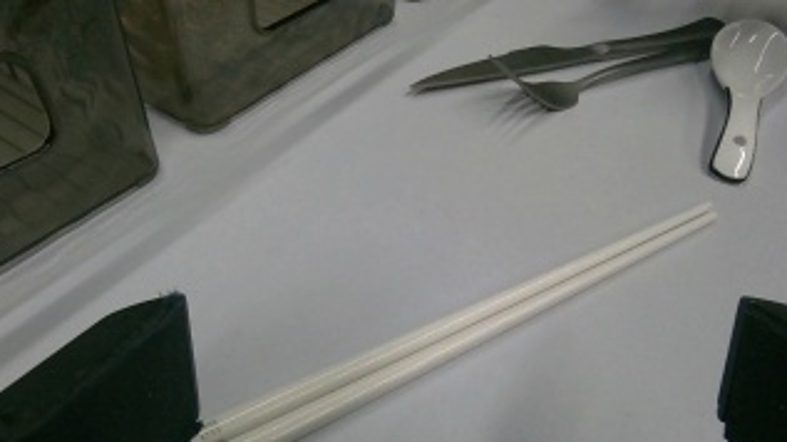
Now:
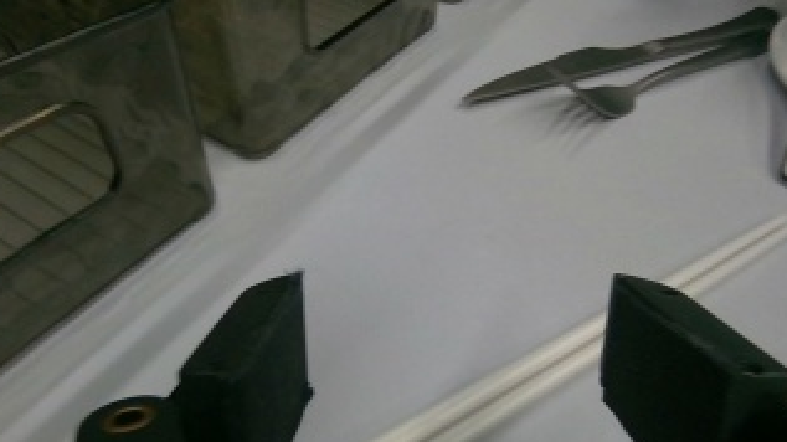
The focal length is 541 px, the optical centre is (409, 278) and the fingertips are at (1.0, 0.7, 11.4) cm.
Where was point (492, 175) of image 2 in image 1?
[434, 157]
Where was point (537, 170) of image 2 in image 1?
[478, 154]
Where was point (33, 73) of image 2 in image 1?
out of view
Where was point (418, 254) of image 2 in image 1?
[354, 225]
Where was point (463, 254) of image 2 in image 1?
[397, 227]
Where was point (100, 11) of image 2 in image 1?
out of view
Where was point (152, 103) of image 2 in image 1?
[92, 65]
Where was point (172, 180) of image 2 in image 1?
[115, 144]
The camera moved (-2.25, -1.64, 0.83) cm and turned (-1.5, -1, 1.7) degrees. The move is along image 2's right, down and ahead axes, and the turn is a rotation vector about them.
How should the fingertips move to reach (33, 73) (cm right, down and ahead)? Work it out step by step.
Same point in image 1: out of view, so can't triangulate
Depth by eye ~ 12.6 cm
Right of the camera = (x - centre x) * depth / focal length = (33 - 409) * 12.6 / 541 = -8.8 cm
Down from the camera = (y - centre y) * depth / focal length = (73 - 278) * 12.6 / 541 = -4.8 cm
From the fingertips = (right, down, depth) - fingertips = (-8.8, -4.8, 12.6) - (1.0, 0.7, 11.4) = (-9.8, -5.5, 1.2) cm
Between the fingers? no
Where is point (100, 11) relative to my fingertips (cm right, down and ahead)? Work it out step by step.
Same point in image 1: out of view, so can't triangulate
Depth by eye ~ 18.0 cm
Right of the camera ~ -10.4 cm
Down from the camera ~ -9.0 cm
From the fingertips = (right, down, depth) - fingertips = (-10.4, -9.0, 18.0) - (1.0, 0.7, 11.4) = (-11.4, -9.7, 6.6) cm
Between the fingers? no
